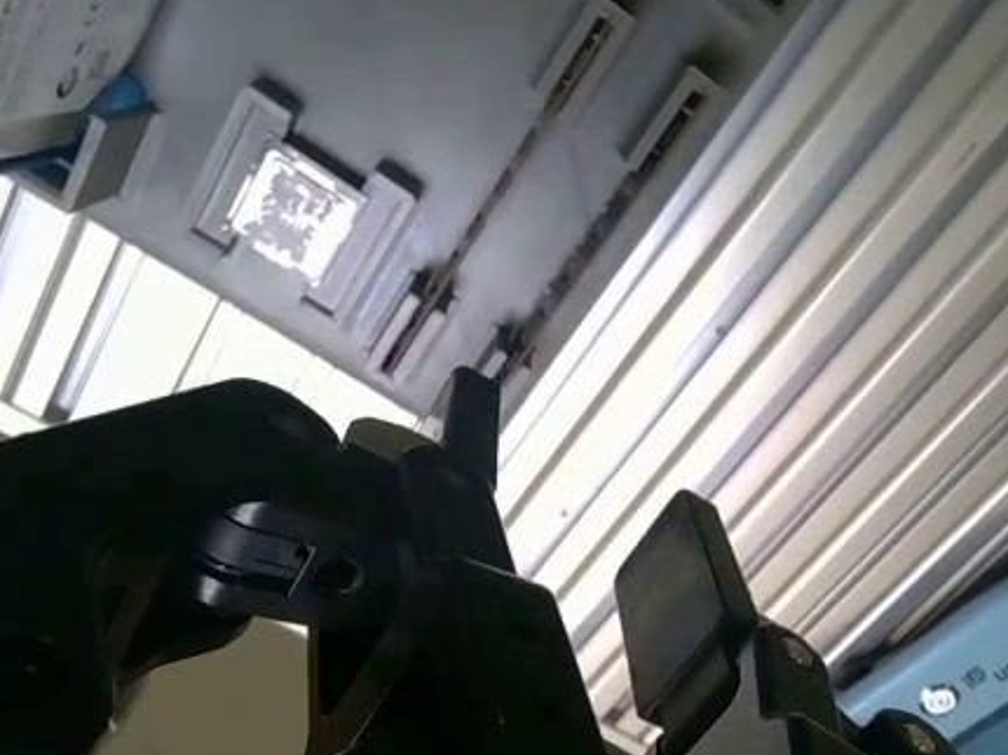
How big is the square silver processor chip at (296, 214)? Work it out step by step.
Physical span ≈ 3.8 cm
Opposite edges: (244, 182), (344, 244)
Span in the image = √((344 - 244)² + (244 - 182)²) = 118 px
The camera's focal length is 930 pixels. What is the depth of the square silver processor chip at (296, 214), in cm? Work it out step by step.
Depth = focal length × physical span / span in the image = 930 × 3.8 / 118 = 29.9 cm
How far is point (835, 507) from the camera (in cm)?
38.7
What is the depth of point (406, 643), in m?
0.10
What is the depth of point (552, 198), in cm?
31.9
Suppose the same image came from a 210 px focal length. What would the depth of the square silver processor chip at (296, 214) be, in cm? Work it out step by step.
Depth = focal length × physical span / span in the image = 210 × 3.8 / 118 = 6.8 cm
